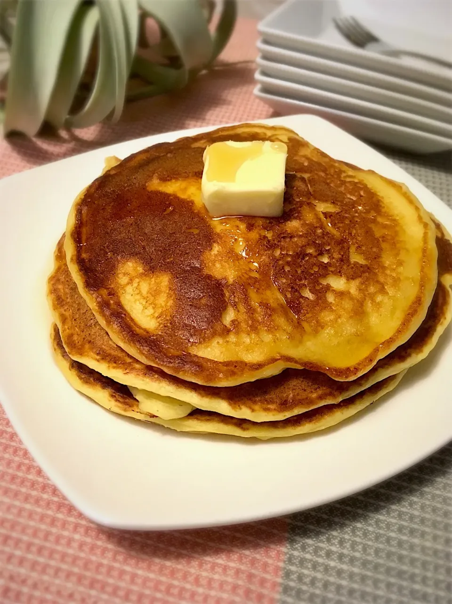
the top pancake at pixel (253, 266) span: 5 inches
grip width for the pat of butter: 1 inch
